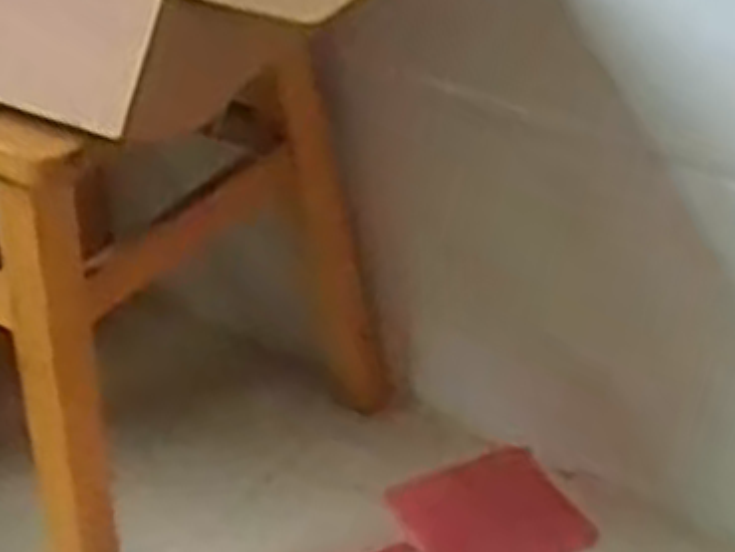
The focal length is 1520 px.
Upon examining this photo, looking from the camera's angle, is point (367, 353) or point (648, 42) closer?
point (648, 42)

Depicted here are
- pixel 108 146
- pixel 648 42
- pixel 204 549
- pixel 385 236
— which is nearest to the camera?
pixel 108 146

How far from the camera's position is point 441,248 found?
124.8cm

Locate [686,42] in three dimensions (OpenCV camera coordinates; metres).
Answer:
(0.196, -0.143, 0.946)

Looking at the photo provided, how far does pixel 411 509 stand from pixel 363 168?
26.8 centimetres

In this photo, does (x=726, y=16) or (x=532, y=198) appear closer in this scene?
(x=726, y=16)

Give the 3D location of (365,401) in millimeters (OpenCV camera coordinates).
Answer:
(-2, 103, 1245)

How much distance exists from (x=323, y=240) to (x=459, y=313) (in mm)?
172

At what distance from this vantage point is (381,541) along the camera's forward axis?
1132 millimetres

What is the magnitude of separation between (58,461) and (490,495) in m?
0.354

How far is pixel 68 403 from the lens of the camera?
97.2cm

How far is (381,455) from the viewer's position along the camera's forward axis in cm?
120.5

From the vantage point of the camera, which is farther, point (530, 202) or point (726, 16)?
point (530, 202)

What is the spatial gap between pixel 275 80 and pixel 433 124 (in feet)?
0.660

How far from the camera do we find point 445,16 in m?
1.157

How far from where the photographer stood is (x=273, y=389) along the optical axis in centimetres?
124.5

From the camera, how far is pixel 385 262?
48.74 inches

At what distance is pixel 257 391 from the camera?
4.065 ft

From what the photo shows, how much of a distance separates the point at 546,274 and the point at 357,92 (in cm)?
23.6

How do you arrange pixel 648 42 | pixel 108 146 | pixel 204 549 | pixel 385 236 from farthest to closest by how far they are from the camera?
1. pixel 385 236
2. pixel 204 549
3. pixel 648 42
4. pixel 108 146

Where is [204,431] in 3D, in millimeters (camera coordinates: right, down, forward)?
(-130, 124, 1208)

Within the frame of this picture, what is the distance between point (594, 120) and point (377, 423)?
0.979ft

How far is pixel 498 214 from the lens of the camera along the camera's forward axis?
4.095 feet
